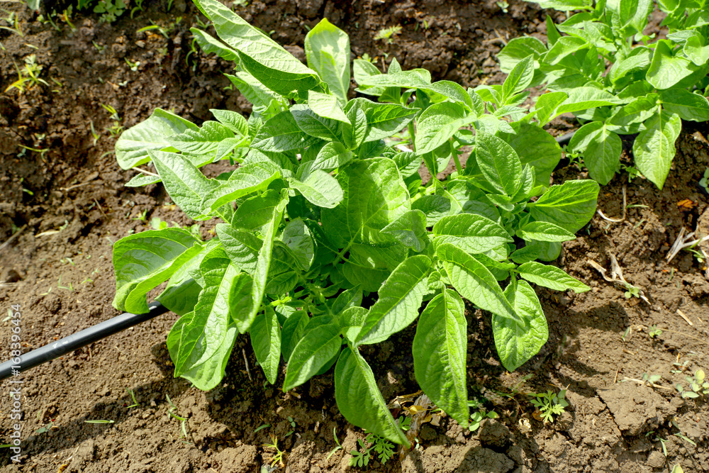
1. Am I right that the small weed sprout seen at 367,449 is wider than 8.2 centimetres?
nope
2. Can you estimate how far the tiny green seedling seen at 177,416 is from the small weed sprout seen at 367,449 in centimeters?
17.5
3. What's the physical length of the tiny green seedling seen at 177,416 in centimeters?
4.3
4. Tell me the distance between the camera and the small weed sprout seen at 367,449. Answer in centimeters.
45.5
